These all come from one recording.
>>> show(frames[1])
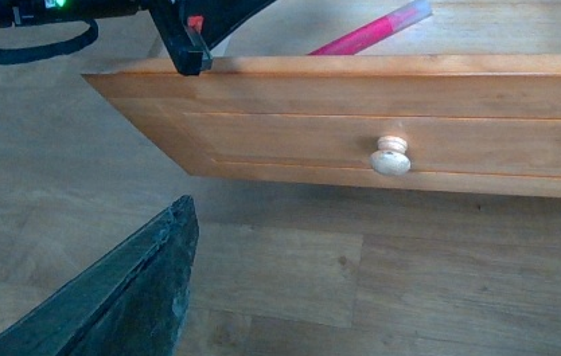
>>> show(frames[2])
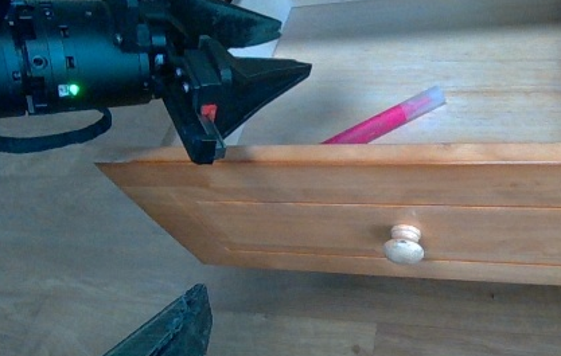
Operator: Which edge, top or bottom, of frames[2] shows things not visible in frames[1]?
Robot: top
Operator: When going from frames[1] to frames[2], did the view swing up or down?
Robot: up
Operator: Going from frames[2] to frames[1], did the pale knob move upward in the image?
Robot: yes
